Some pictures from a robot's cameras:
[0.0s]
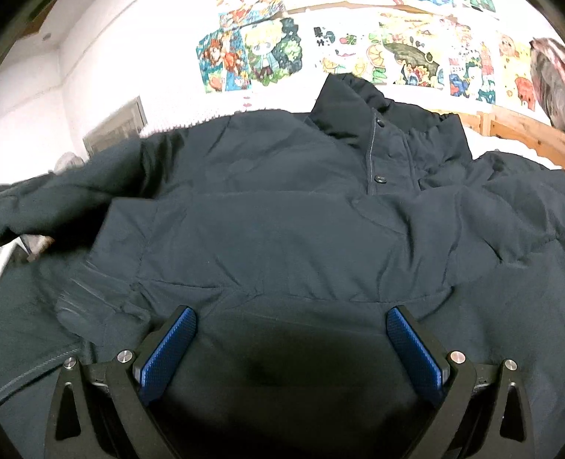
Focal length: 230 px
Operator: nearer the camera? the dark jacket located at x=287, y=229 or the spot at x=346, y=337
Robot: The spot at x=346, y=337.
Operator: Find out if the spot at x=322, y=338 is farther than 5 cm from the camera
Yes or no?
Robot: Yes.
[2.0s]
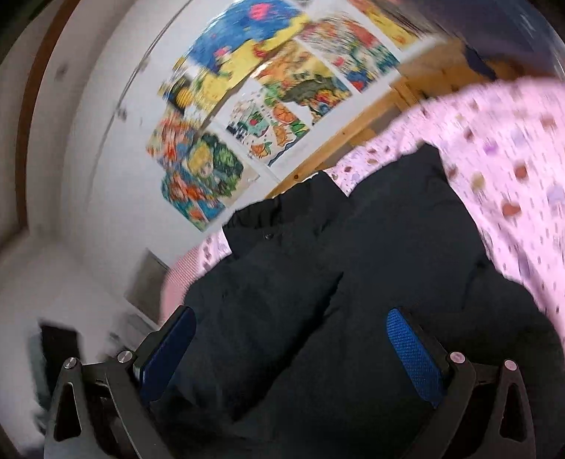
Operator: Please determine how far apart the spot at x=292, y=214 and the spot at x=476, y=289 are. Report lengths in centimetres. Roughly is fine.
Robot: 32 cm.
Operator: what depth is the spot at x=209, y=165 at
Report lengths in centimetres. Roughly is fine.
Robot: 102 cm.
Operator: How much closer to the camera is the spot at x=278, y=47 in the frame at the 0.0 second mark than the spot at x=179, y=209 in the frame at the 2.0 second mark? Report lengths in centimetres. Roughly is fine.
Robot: 46 cm.
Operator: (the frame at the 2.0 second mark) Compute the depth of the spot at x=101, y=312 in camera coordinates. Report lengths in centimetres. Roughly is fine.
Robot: 155 cm.
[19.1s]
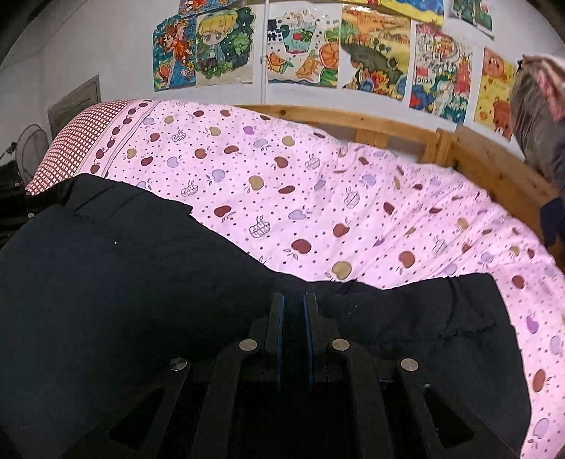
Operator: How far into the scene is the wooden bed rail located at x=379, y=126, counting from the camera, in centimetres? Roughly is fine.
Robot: 67 cm.
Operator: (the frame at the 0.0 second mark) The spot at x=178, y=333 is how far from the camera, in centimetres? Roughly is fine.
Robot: 9 cm.
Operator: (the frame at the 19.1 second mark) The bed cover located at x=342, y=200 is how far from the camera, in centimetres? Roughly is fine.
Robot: 24 cm.
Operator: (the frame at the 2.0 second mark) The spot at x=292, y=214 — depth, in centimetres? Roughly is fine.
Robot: 39 cm.
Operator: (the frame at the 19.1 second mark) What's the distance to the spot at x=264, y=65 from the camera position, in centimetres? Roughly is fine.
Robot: 67 cm.
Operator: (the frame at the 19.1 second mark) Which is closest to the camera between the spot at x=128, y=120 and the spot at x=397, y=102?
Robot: The spot at x=128, y=120.
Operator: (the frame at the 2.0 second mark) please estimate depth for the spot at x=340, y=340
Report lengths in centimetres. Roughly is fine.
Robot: 14 cm.
